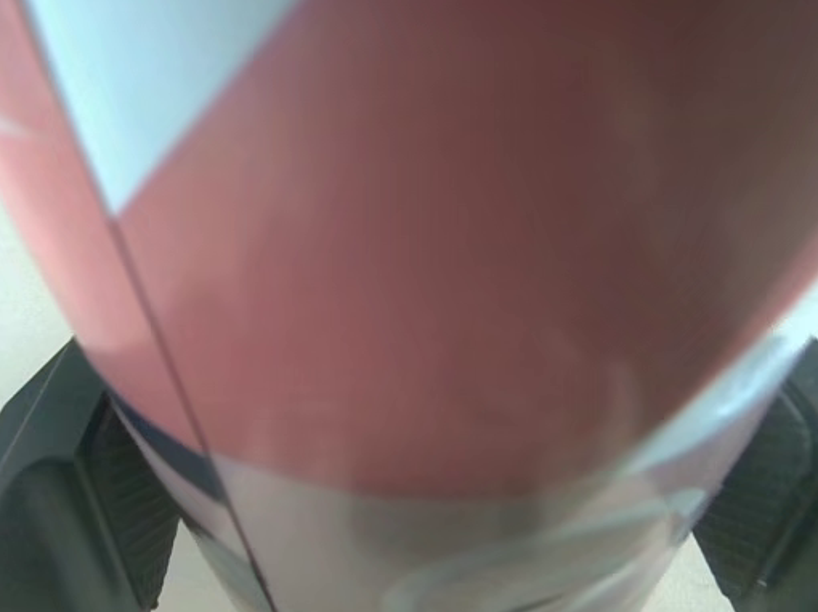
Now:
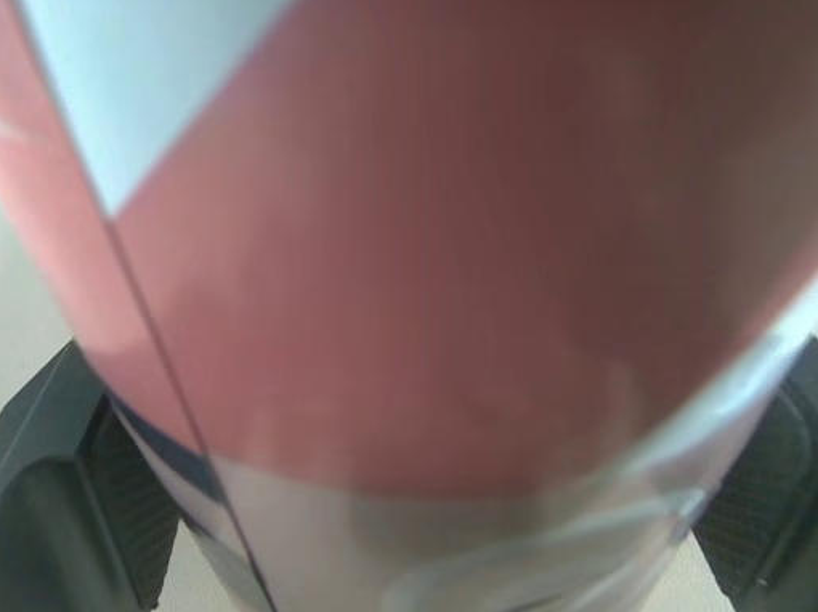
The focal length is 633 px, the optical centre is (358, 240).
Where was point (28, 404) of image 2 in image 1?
on the gripper
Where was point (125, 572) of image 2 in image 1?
on the gripper
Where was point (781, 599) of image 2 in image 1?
on the gripper
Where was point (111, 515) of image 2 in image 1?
on the gripper
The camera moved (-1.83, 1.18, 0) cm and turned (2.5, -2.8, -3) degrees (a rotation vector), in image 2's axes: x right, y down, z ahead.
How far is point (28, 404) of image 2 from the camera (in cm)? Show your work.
Match in image 1: it moves with the camera, so can't triangulate
Depth by eye ~ 6.3 cm
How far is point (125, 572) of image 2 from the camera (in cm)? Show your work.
Match in image 1: it moves with the camera, so can't triangulate
Depth by eye ~ 6.6 cm
